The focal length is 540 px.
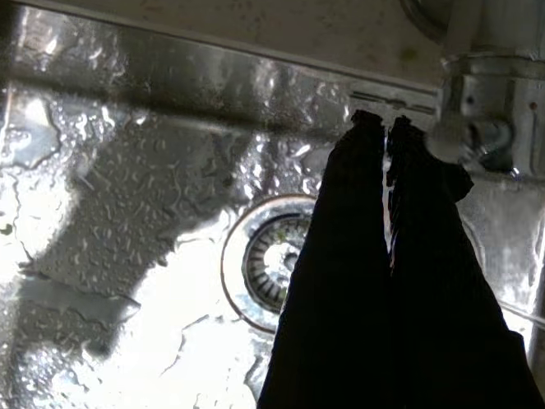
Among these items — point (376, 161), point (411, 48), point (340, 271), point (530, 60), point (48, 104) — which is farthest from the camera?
point (48, 104)

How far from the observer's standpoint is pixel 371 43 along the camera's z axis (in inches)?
8.85

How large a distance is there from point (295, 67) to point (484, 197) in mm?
294

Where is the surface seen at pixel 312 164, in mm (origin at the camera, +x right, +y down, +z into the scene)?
(34, -32, 436)

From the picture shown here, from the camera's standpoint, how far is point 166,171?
423 millimetres

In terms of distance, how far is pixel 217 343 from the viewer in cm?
44.5

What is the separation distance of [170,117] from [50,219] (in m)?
0.115

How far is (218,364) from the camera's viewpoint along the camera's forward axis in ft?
1.466

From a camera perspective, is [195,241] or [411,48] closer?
[411,48]

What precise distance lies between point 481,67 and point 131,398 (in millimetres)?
384

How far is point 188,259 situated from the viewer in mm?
434

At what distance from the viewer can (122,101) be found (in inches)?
16.12

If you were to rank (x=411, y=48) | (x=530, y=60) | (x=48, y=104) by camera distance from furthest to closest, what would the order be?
(x=48, y=104) > (x=411, y=48) > (x=530, y=60)

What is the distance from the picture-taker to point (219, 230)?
17.09 inches

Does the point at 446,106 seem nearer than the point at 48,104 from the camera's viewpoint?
Yes

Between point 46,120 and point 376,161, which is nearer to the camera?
point 376,161

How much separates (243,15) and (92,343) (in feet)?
1.009

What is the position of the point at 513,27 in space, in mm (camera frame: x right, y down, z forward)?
(72, -53, 152)

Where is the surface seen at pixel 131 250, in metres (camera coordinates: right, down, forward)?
(-0.107, 0.035, 0.427)

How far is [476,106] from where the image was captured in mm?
157

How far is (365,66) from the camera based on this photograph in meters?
0.226

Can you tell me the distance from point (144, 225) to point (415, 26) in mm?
273

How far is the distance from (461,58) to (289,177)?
27.6 cm
